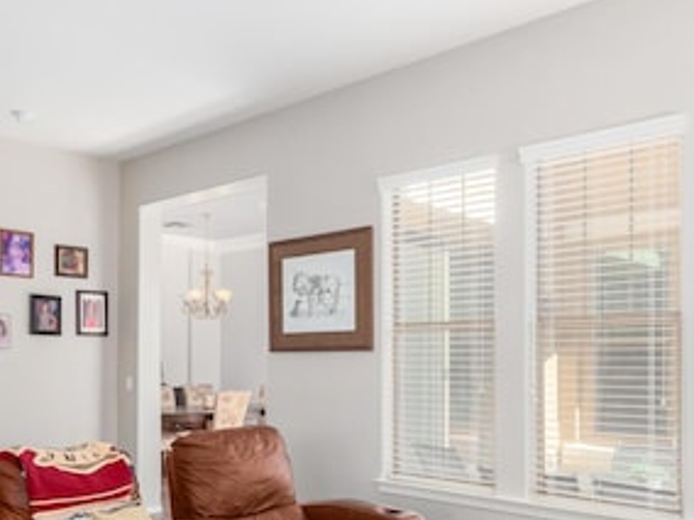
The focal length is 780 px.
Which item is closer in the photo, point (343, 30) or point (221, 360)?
point (343, 30)

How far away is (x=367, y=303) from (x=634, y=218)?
1.45m

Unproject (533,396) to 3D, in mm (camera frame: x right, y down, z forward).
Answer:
(888, 682, 3970)

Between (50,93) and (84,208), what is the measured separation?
154 cm

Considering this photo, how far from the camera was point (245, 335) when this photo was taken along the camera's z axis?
10386mm

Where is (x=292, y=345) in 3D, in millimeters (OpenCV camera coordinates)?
(-359, 549, 4950)

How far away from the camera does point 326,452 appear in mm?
4715

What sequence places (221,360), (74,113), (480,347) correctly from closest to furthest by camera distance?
(480,347) < (74,113) < (221,360)

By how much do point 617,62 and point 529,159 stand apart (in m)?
0.54

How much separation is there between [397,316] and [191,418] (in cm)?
500

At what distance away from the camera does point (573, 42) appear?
4.02 meters

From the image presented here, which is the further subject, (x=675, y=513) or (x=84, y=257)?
(x=84, y=257)

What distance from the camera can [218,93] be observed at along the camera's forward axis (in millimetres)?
4890

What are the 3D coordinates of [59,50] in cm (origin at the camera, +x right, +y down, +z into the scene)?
(-152, -110, 410)

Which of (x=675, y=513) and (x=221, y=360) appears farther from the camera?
(x=221, y=360)

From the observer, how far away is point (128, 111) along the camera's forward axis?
201 inches

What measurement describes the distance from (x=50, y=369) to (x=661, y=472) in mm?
4192

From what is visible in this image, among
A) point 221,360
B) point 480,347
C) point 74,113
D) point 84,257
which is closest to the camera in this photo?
point 480,347

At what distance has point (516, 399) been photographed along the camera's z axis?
400cm

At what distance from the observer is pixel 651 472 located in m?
3.61

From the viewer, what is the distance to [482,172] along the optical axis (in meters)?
4.25

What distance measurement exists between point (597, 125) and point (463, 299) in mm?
1028

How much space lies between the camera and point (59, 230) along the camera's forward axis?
233 inches
